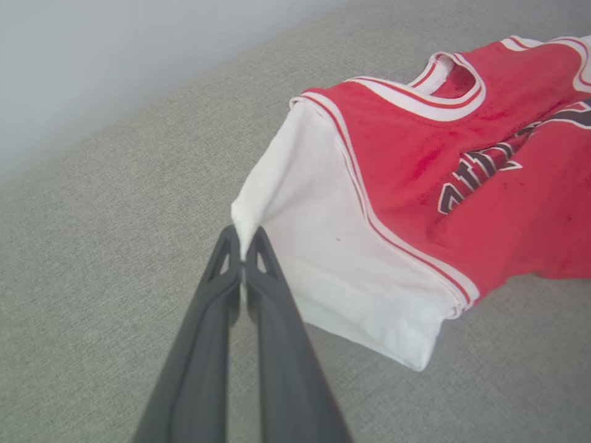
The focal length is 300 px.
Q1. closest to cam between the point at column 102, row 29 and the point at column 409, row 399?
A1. point at column 409, row 399

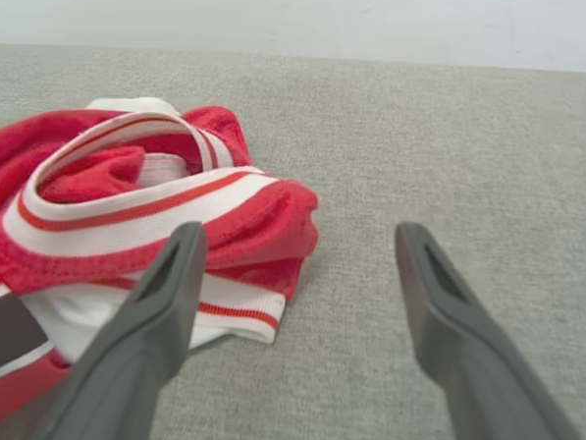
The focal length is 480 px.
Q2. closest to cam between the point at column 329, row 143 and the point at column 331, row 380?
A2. point at column 331, row 380

